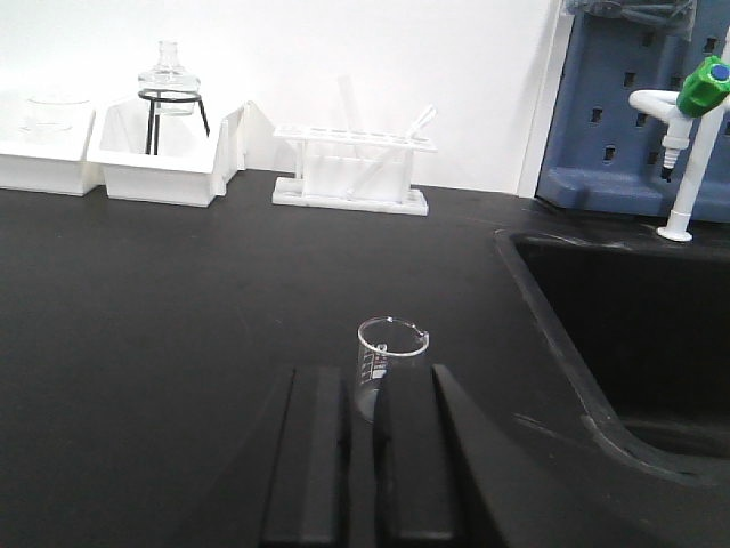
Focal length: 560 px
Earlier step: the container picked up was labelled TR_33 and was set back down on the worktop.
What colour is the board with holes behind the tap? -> The board is blue.
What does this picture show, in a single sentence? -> A clear glass beaker stands on a dark laboratory-style bench in front of a gripper, with a sink to the right and white trays and a rack behind.
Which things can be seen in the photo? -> There is a clear beaker, a dark worktop, a sink, a tap, a white rack, white trays, a black stand with glassware, a blue pegboard and gripper fingers.
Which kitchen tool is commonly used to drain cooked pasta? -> A colander
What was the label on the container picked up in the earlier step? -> The container was labelled TR_33.
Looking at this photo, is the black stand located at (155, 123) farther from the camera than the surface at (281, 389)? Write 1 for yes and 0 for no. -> 1
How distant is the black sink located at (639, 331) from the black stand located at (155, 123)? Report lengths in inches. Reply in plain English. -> That's roughly 27.8 inches.
